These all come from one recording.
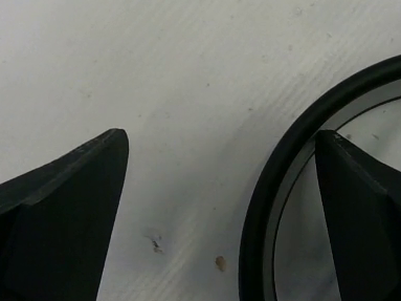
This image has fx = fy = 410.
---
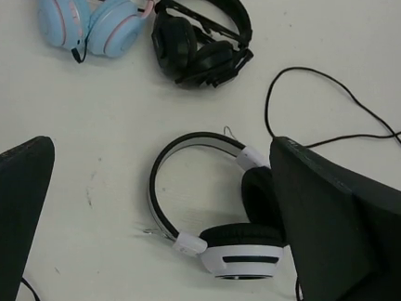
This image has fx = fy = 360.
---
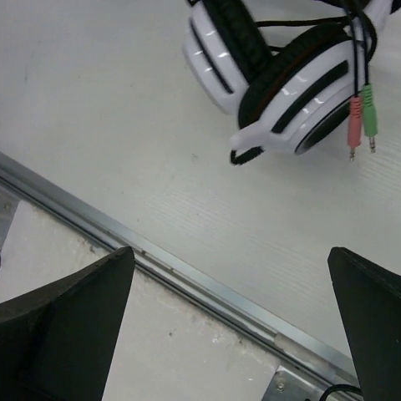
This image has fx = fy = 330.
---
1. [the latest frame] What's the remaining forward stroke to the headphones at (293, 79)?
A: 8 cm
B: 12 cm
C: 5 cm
B
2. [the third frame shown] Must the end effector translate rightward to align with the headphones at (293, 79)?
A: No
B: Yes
B
